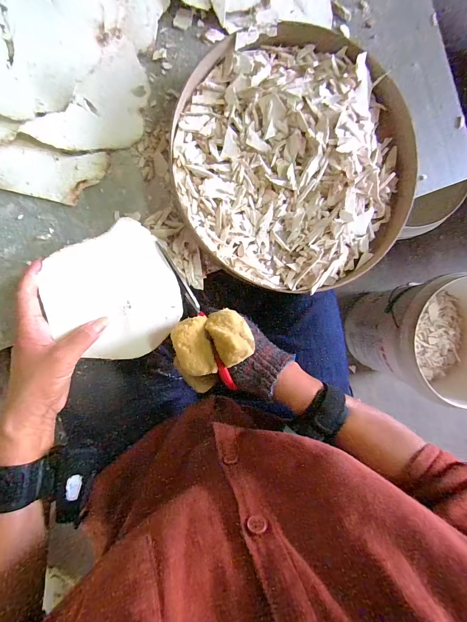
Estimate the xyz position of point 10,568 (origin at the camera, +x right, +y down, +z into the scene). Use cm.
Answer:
(-18.1, 20.9, 23.7)

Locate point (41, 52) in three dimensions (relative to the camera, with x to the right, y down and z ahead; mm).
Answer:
(-199, -269, 304)

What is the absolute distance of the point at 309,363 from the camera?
0.413 meters

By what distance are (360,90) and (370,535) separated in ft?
1.480

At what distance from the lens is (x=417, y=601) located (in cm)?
14.6

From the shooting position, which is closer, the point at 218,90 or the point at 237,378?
the point at 237,378

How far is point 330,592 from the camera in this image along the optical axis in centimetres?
16.0

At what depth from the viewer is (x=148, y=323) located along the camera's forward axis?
0.323 m

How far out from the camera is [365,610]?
0.150 m

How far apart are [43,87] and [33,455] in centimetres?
36.9

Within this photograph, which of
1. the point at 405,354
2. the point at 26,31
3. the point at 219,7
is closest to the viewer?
the point at 26,31

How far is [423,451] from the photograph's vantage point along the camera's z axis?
0.913 feet

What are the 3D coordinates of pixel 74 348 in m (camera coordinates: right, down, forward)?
(-0.154, 0.037, 0.284)

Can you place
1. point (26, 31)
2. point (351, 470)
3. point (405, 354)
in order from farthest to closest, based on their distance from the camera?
point (405, 354) > point (26, 31) > point (351, 470)

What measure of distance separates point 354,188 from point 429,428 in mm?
1014

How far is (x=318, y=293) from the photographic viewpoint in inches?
17.26

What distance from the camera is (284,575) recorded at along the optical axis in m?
0.169

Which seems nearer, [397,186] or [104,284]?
[104,284]

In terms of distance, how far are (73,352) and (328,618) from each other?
270 mm

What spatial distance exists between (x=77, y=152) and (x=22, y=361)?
244 mm

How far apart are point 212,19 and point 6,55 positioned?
237 mm

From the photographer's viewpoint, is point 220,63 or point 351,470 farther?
point 220,63

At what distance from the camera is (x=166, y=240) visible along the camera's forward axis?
359 mm
